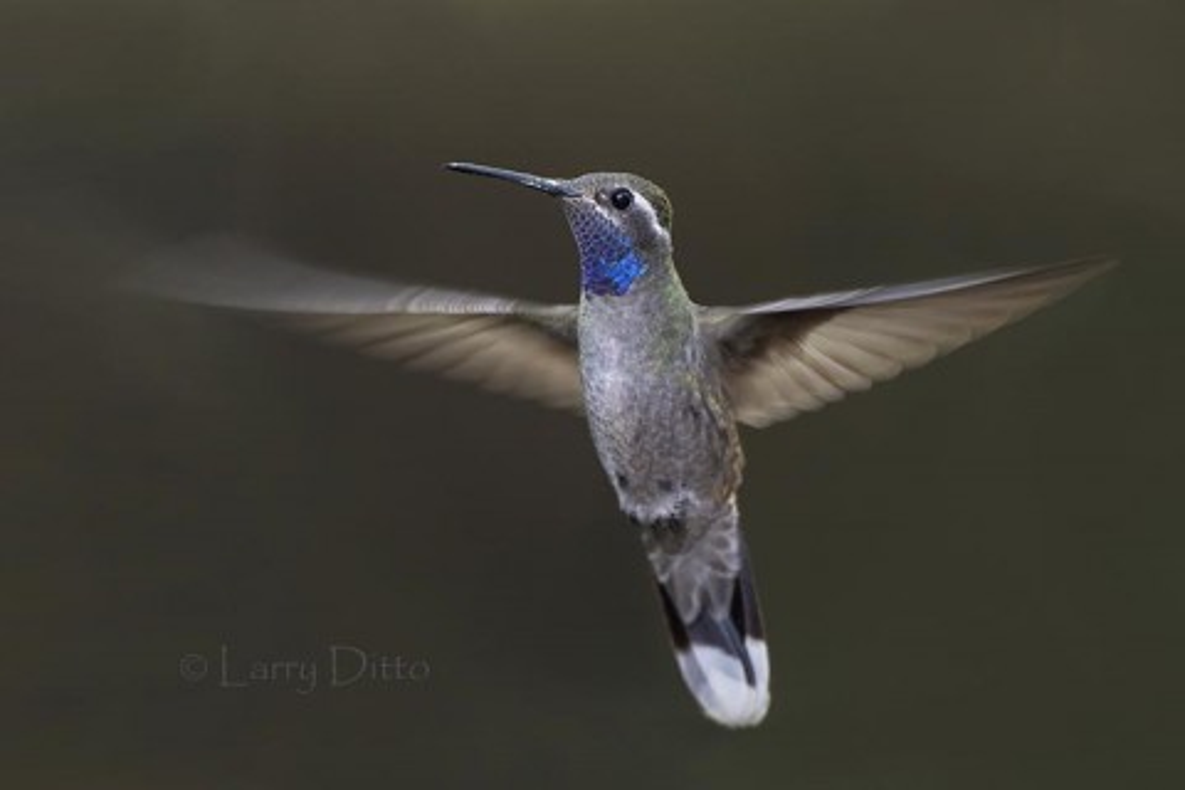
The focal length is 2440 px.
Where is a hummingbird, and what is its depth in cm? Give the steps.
Location: (643, 378)
Opposite edges: (154, 267), (1072, 290)
Apparent span = √((1072 − 154)² + (290 − 267)²) = 918 px
Real span ≈ 15.6 cm
Depth = focal length × real span ÷ apparent span = 2440 × 15.6 ÷ 918 = 41.5 cm
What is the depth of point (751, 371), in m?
0.43
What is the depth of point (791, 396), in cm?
42.5
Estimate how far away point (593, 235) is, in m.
0.39
